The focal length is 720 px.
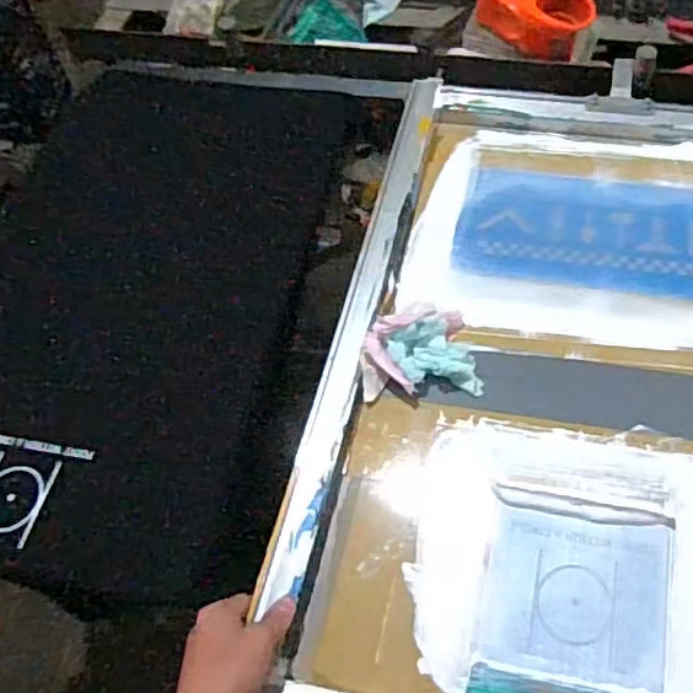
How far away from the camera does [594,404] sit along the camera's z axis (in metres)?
0.70

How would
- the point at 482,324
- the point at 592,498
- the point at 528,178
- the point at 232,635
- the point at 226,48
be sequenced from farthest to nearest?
the point at 226,48 > the point at 528,178 > the point at 482,324 > the point at 592,498 > the point at 232,635

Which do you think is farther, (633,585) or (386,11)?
(386,11)

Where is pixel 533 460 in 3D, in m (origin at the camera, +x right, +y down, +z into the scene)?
(0.179, 0.107, 0.665)

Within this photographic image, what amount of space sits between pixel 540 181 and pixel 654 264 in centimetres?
17.7

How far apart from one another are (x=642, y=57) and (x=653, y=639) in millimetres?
662

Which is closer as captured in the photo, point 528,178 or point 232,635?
point 232,635

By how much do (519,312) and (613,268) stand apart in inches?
4.81

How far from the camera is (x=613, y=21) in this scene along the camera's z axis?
97.1 centimetres

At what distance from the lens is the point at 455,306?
76.5cm

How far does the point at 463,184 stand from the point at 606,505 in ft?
1.34

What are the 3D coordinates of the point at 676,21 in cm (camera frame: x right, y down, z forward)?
(45.8, -45.2, 92.3)

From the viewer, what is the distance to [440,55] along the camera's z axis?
0.96 meters

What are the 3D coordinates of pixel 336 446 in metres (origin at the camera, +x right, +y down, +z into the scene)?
(-0.007, 0.094, 0.694)

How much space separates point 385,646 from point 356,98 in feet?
2.21

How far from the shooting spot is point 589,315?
0.74m

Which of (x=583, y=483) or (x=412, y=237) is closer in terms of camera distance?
(x=583, y=483)

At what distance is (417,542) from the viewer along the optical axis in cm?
65.7

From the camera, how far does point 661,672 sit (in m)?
0.56

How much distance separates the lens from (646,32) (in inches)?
37.18

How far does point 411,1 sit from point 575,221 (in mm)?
488

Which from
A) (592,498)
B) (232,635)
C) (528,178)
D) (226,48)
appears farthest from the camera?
(226,48)

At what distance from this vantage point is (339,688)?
608mm
